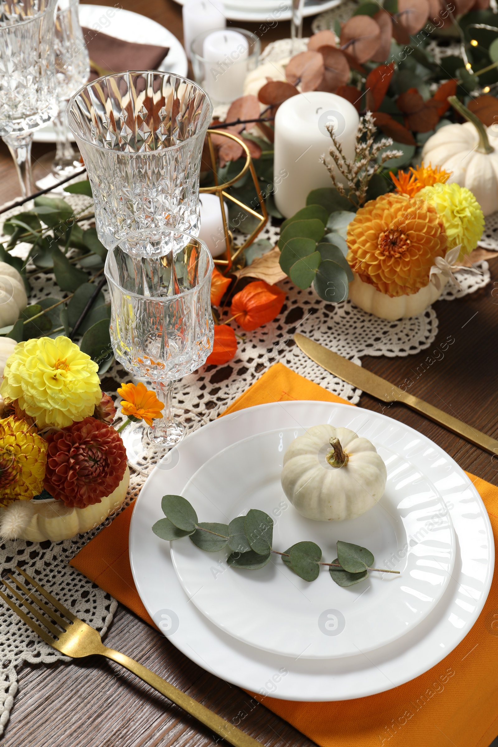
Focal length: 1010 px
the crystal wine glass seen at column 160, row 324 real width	0.073 m.
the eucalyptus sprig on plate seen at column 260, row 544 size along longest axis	0.164 m.
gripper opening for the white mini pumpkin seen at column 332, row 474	0.070 m.
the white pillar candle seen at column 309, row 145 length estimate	0.114 m.
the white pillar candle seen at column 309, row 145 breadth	0.073 m.
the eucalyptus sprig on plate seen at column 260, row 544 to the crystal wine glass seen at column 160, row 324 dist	0.167 m.
